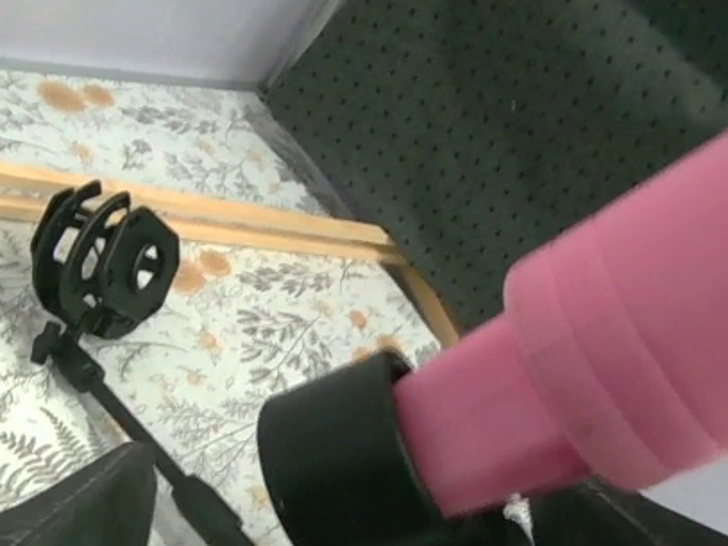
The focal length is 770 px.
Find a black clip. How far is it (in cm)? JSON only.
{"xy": [102, 274], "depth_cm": 45.5}
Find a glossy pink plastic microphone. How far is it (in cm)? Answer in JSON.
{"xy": [696, 310], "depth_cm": 7.8}
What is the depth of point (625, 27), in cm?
60.1
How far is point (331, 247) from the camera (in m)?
0.74
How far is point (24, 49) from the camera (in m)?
0.67
